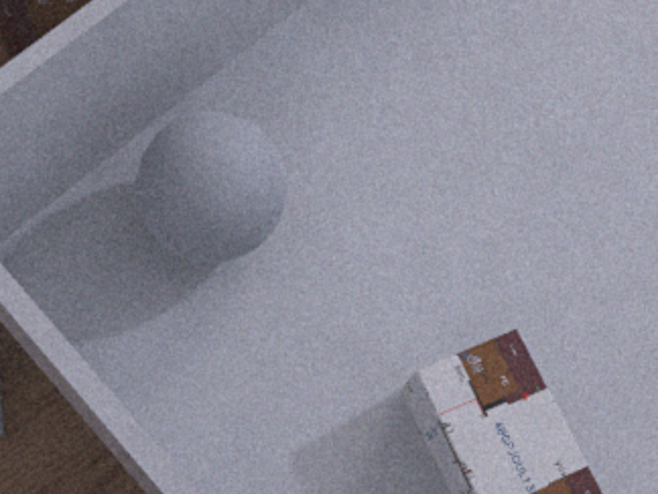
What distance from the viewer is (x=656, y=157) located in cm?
55.1

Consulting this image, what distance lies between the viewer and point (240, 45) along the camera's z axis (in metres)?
0.54

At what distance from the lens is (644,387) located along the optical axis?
0.51 meters

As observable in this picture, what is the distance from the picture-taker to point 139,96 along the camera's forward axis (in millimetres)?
495

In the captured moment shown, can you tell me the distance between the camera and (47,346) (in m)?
0.37

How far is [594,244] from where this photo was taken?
532mm

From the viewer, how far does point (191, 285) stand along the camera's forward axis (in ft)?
1.66

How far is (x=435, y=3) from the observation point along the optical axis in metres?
0.57

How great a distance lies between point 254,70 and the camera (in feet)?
1.79

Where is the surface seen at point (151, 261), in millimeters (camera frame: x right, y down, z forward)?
(-82, 7, 507)
